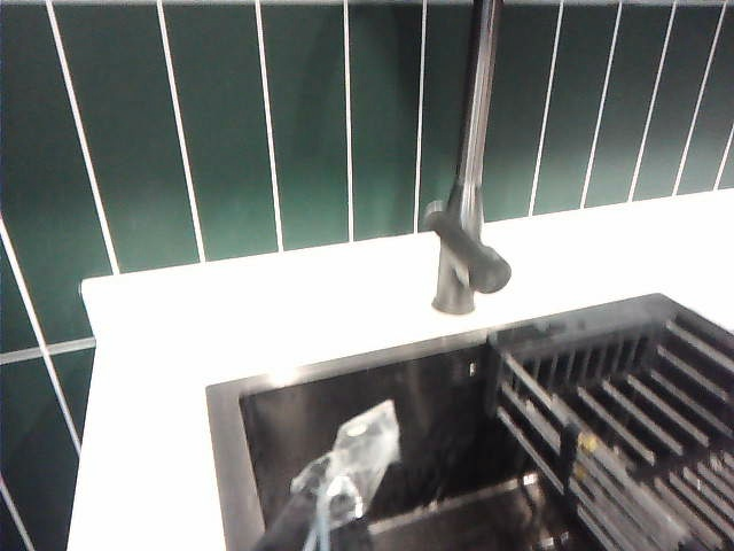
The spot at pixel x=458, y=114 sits 54.5 centimeters from the camera.
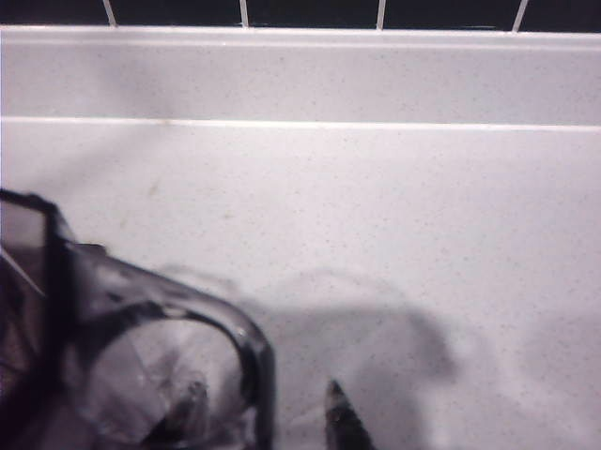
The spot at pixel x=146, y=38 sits 24.6 centimeters from the camera.
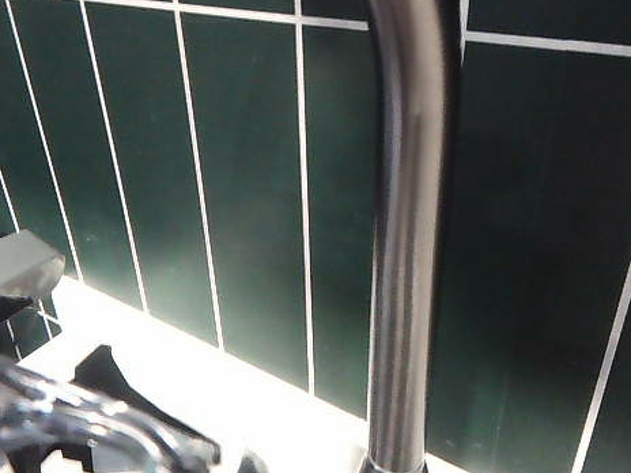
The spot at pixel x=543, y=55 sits 23.3 centimeters from the camera.
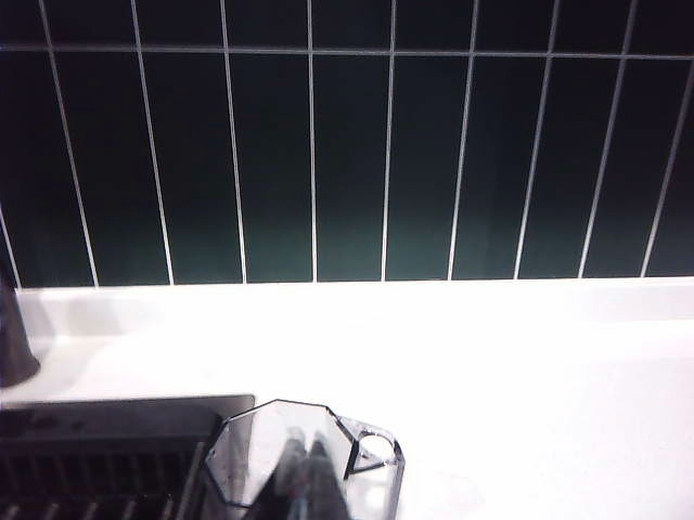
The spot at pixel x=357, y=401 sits 45.5 centimeters from the camera.
